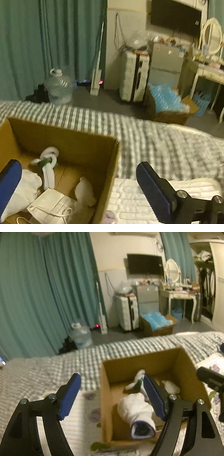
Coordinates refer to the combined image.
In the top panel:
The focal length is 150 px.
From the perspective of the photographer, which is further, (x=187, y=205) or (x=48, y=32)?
(x=48, y=32)

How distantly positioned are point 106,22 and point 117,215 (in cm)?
198.1

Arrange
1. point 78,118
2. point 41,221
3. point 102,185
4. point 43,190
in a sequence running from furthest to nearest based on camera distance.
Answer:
1. point 78,118
2. point 102,185
3. point 43,190
4. point 41,221

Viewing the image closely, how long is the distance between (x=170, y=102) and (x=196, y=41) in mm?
1124

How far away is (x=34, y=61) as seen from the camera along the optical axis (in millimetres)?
1694

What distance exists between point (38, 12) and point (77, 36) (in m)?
0.656

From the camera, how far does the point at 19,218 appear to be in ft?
0.590

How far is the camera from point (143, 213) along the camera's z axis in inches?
9.28

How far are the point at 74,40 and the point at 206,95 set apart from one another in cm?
196.8

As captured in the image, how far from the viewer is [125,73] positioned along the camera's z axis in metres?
1.613

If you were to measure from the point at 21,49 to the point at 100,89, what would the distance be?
119.0 cm

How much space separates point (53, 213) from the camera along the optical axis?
0.183 meters

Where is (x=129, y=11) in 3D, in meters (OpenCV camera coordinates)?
(0.291, -1.247, 1.577)

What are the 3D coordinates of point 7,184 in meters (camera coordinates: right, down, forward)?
(-0.065, 0.047, 0.070)

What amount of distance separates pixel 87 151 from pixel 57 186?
9.6 centimetres

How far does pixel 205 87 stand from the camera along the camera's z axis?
187.5 centimetres

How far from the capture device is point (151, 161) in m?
0.334

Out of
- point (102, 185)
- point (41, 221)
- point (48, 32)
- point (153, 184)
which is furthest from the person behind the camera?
point (48, 32)

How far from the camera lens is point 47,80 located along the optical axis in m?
1.453

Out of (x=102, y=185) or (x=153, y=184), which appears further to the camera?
(x=102, y=185)

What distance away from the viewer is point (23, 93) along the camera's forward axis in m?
1.546

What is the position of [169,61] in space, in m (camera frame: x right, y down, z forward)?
(0.667, -0.561, 1.537)

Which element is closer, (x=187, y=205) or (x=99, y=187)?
(x=187, y=205)
